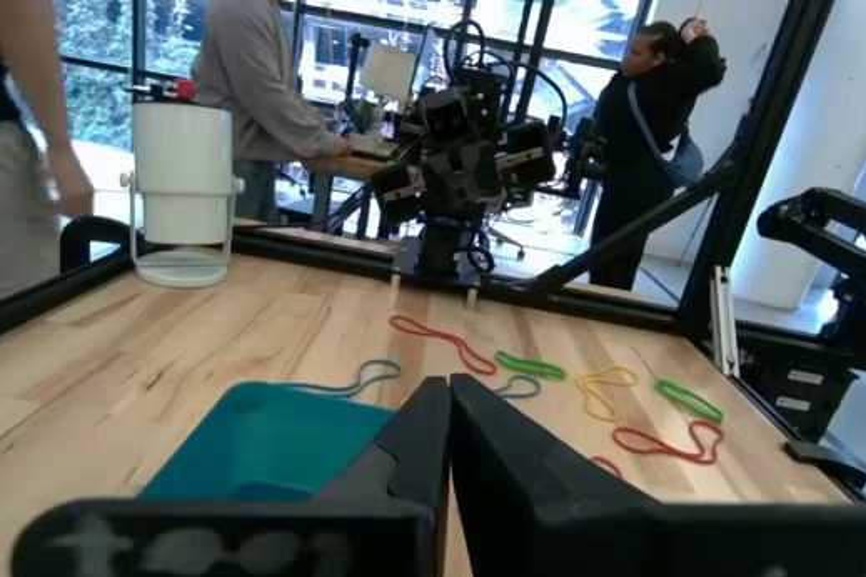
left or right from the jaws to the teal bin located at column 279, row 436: left
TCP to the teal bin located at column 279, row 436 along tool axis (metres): 0.195
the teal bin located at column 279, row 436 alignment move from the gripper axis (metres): left 0.089 / down 0.138
